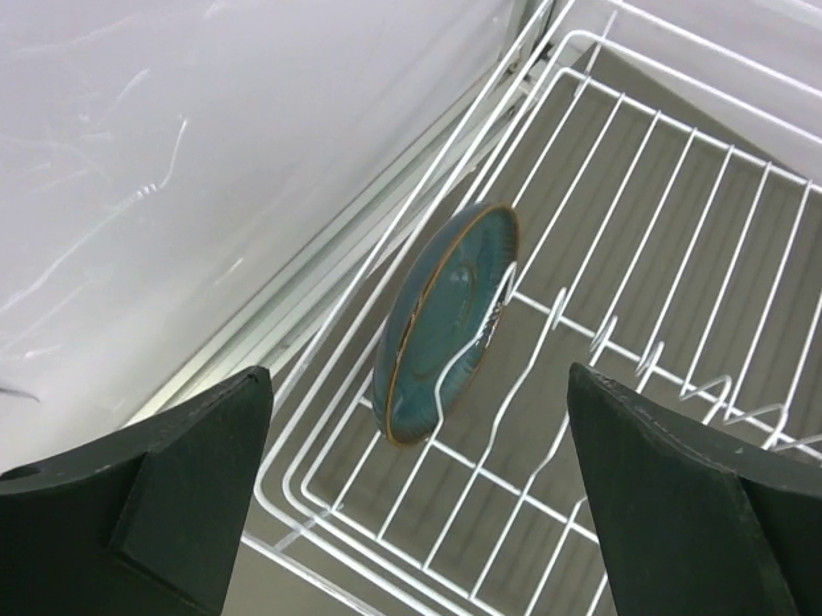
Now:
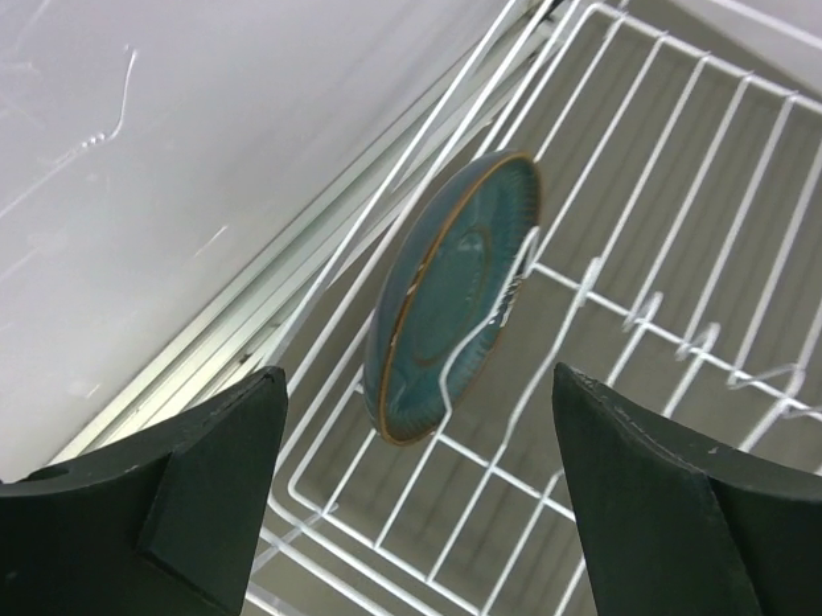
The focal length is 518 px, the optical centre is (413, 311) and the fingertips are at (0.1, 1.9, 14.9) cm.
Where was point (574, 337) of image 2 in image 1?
[546, 355]
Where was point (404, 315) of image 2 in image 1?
[407, 335]
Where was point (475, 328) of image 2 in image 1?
[463, 348]
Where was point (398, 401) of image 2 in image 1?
[397, 411]
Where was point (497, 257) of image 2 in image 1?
[482, 287]
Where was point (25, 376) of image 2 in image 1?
[66, 390]
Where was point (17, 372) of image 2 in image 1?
[60, 386]
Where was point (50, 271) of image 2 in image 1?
[97, 299]
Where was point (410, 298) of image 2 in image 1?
[412, 321]
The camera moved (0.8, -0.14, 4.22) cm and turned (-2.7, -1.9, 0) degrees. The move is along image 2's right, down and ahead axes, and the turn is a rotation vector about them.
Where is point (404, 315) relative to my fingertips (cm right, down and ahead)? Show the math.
Same point in image 1: (407, 335)
Lens distortion: small
Corrected for the turn = (407, 335) rotated by (2.7, 1.9, 0) degrees = (424, 311)
Parallax in x = 424 - 404 = 20 px
Pixels from centre = 424 - 413 = 11 px
Depth = (focal length * move right - pixels from centre * move ahead) / parallax = (518 * 0.8 - 11 * 4.22) / 20 = (414.4 - 46.42) / 20 = 367.98 / 20 = 18.4 cm
Right of the camera = (x - centre x) * depth / focal length = (404 - 413) * 18.4 / 518 = -0.3 cm
Down from the camera = (y - centre y) * depth / focal length = (315 - 311) * 18.4 / 518 = 0.1 cm
From the fingertips = (right, down, depth) - fingertips = (-0.3, 0.1, 18.4) - (0.1, 1.9, 14.9) = (-0.4, -1.8, 3.5) cm
Is that point where the fingertips would close? no
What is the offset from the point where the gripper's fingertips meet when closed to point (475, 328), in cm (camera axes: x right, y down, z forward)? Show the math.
Same point in image 1: (463, 348)
Lens distortion: small
Corrected for the turn = (463, 348) rotated by (2.7, 1.9, 0) degrees = (480, 324)
Parallax in x = 480 - 475 = 5 px, too small to triangulate
Depth: about 27.4 cm
Right of the camera = (x - centre x) * depth / focal length = (475 - 413) * 27.4 / 518 = 3.3 cm
Down from the camera = (y - centre y) * depth / focal length = (328 - 311) * 27.4 / 518 = 0.9 cm
From the fingertips = (right, down, depth) - fingertips = (3.3, 0.9, 27.4) - (0.1, 1.9, 14.9) = (3.2, -1.0, 12.5) cm
Is that point where the fingertips would close? no
